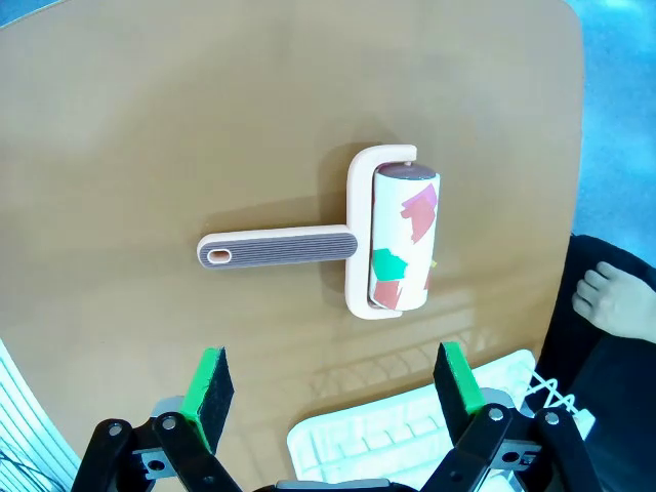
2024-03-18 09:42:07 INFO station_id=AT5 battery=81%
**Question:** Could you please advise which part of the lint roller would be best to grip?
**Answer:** Its grey ribbed handle

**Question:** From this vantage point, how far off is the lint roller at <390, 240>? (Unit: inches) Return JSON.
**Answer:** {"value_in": 9.9}

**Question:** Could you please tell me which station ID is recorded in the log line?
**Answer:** The station ID recorded is AT5.

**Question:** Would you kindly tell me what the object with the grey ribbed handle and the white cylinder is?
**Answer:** A lint roller

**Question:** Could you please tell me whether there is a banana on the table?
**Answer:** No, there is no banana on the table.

